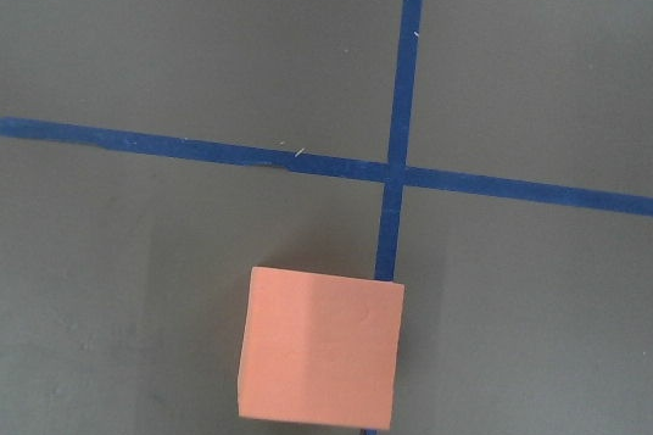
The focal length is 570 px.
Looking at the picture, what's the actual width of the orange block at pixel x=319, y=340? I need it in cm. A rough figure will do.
6 cm
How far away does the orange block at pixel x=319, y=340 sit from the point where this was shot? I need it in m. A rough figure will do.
0.23 m
